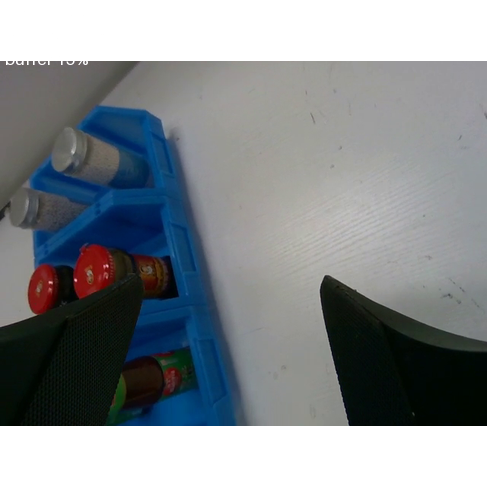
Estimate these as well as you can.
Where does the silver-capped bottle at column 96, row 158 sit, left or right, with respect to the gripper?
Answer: Left
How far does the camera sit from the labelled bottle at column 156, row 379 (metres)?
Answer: 0.314 m
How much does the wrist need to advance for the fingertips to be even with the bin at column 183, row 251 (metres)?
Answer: 0.159 m
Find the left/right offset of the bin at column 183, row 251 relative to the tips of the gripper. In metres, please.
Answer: 0.073 m left
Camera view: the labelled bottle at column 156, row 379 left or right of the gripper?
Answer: Left
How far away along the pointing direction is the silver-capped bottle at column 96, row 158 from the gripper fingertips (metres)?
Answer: 0.239 m
